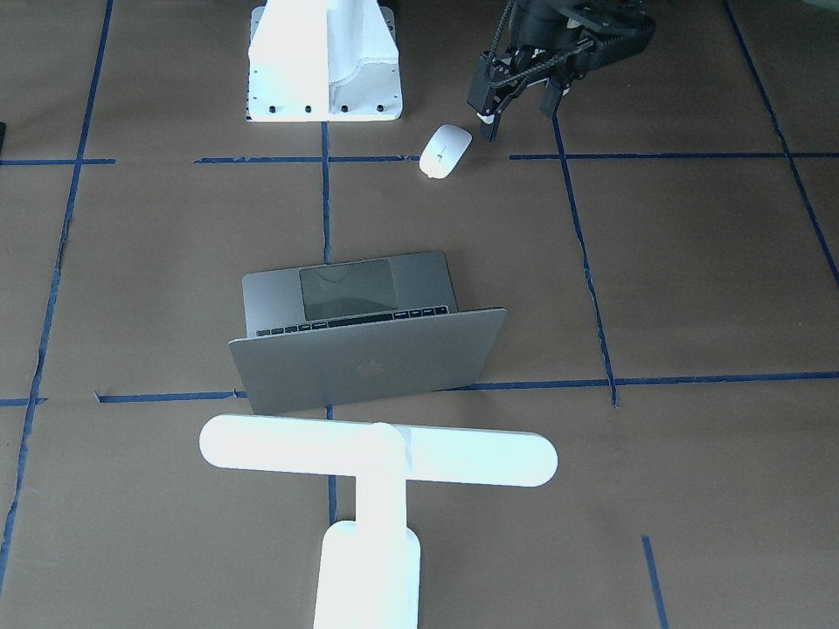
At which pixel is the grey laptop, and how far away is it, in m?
(331, 335), 0.652 m
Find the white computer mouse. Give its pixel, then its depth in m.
(445, 148), 0.986 m
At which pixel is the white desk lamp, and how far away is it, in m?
(369, 572), 0.423 m
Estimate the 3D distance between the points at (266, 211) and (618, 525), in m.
0.68
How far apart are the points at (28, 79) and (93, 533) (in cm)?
77.7
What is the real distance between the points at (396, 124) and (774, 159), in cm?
65.6
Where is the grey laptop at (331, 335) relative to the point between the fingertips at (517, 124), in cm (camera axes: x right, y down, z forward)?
-21.3, 24.5, -5.0
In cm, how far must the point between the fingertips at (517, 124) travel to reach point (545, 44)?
12.5
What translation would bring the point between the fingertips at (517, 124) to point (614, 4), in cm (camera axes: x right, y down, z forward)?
4.9, -5.7, -15.7
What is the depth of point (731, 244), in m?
0.97
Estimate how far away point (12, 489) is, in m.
0.76
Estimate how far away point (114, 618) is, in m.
0.71
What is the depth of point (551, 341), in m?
0.88
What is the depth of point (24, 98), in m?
1.02
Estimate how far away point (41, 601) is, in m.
0.71
